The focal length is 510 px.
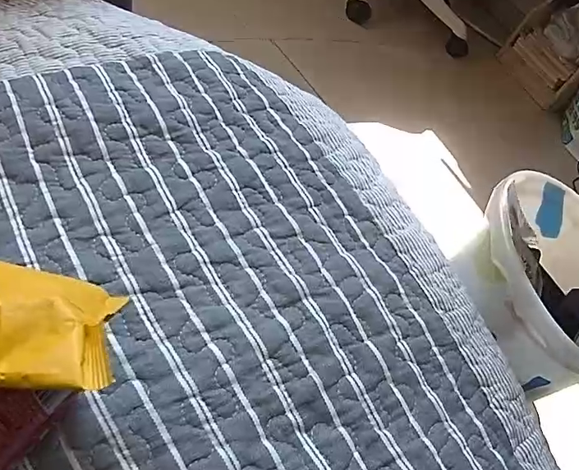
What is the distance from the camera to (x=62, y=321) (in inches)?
6.39

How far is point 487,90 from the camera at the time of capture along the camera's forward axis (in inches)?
56.73

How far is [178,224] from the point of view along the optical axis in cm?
28.6

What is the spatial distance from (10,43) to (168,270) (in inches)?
8.77

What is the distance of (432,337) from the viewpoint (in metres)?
0.307

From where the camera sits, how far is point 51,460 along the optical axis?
18.9 cm

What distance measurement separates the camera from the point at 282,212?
1.040ft

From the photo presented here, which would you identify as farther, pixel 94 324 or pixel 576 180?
pixel 576 180

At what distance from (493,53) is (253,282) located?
1719 mm

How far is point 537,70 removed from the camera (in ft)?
4.858

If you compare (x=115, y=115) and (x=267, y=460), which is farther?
(x=115, y=115)

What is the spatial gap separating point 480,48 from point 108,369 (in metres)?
1.801

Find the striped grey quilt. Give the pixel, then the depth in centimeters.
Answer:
(227,346), 25.2 centimeters

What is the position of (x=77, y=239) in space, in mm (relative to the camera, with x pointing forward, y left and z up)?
(255, 112, 1)

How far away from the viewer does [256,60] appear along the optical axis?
104.6 cm

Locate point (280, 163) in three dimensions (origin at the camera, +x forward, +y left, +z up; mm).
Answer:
(341, 6, 48)

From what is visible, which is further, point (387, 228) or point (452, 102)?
point (452, 102)

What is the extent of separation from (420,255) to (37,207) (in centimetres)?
24.6
